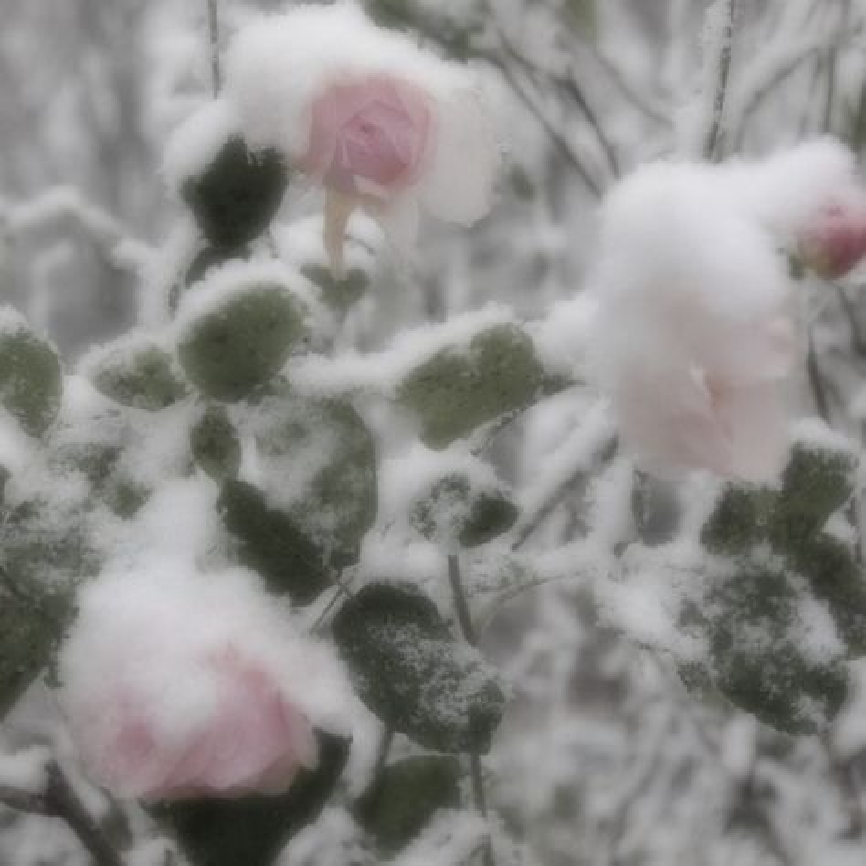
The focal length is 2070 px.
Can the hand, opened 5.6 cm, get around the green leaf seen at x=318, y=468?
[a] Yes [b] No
a
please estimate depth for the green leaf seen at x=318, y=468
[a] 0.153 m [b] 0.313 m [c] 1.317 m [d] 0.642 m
d
